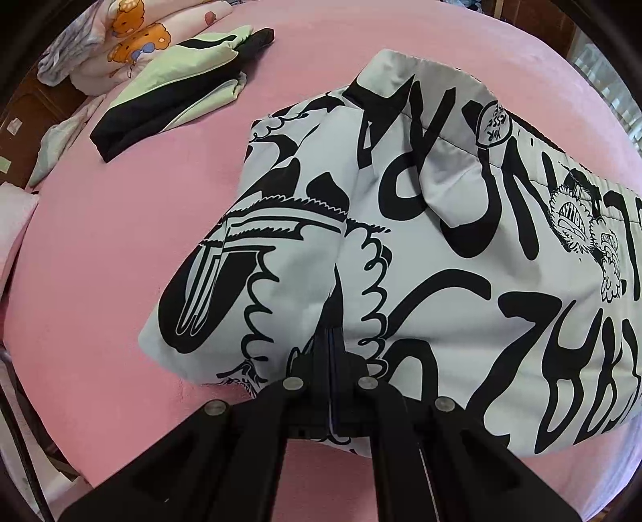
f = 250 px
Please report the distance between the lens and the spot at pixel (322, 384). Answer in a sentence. The spot at pixel (322, 384) sits about 0.076 m away.
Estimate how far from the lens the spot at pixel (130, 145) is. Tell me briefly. Approximately 0.235 m.
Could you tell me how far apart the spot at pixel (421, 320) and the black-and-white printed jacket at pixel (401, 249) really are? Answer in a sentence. It comes to 0.045 m.
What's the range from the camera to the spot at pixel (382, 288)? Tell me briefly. Roughly 0.138 m.
